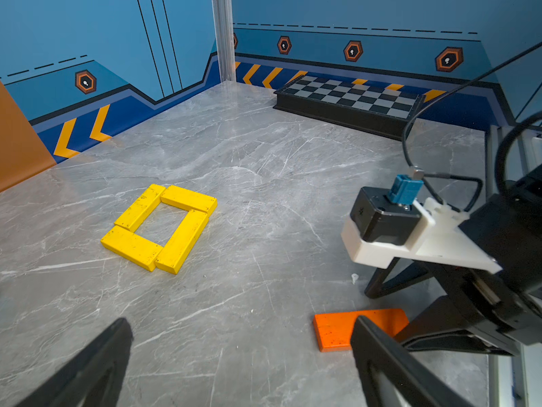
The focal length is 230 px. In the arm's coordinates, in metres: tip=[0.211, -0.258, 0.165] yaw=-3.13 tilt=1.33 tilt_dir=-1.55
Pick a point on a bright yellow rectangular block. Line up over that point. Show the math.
Bright yellow rectangular block: at (171, 257)
Where the gripper would land: (250, 406)
Offset right in the picture ≈ -0.095 m
Offset up in the picture ≈ 0.133 m
Picture right, in the arm's axes = (cos(yaw), sin(yaw)) = (cos(-3.13), sin(-3.13)) = (-1.000, -0.012)
Picture up, in the arm's axes = (-sin(yaw), cos(yaw)) = (0.012, -1.000)
Move = offset right · picture right + offset up · picture up = -0.095 · (-1.000, -0.012) + 0.133 · (0.012, -1.000) = (0.097, -0.132) m
New position = tip + move = (0.211, -0.258) + (0.097, -0.132) = (0.308, -0.390) m
Distance to move = √(0.097² + (-0.132)²) = 0.164 m
Lined up already (within 0.02 m)? 0.164 ≥ 0.02, so no
